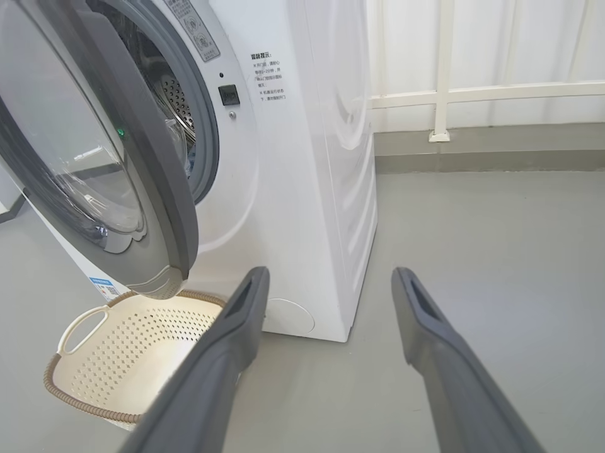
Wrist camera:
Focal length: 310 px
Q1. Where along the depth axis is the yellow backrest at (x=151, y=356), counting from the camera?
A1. No yellow backrest in view

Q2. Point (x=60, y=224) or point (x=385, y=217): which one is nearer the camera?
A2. Point (x=60, y=224)

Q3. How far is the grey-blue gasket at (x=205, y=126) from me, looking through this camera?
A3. Approx. 39.2 cm

